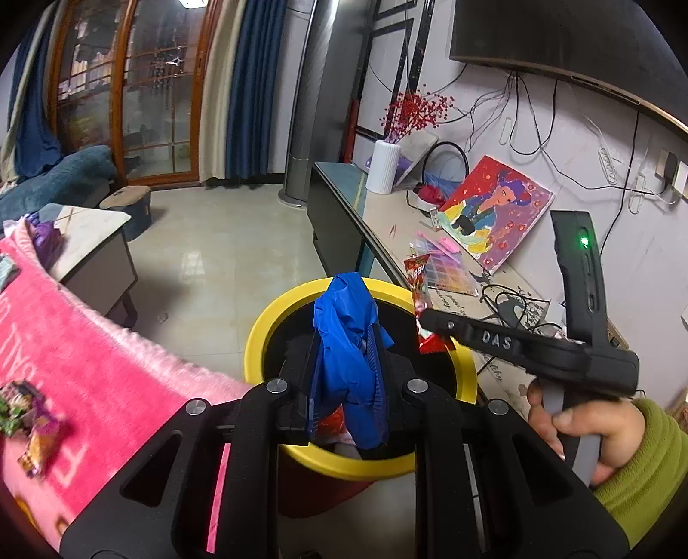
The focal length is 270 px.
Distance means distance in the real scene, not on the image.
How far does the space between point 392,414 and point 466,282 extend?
554 millimetres

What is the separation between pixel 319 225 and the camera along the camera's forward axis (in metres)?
1.152

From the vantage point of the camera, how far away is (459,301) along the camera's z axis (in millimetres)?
525

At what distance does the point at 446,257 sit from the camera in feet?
1.989

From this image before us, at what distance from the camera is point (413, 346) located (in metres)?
0.381

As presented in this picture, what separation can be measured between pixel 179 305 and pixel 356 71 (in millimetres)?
1727

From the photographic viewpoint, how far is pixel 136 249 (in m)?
1.107

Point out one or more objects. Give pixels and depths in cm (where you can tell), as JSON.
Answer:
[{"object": "pink blanket", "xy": [86, 344]}, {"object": "yellow-rimmed trash bin", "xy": [258, 340], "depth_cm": 27.9}, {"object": "wrapper", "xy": [419, 284], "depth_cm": 24.3}, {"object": "crumpled blue plastic bag", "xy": [348, 344], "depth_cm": 10.1}]

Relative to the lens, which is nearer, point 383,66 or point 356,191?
point 356,191

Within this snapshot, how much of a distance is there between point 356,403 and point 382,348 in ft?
0.082

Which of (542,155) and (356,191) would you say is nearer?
(542,155)

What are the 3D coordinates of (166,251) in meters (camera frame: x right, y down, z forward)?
(-0.913, -0.116, 1.142)

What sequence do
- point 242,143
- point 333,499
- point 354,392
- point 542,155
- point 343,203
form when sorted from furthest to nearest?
point 242,143
point 343,203
point 542,155
point 333,499
point 354,392

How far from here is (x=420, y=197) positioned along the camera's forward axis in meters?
0.893

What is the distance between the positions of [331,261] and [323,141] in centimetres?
97.8

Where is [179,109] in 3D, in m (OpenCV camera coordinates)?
(-1.330, -1.337, 1.532)

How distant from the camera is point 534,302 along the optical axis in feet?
1.878

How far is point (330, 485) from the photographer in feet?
1.139
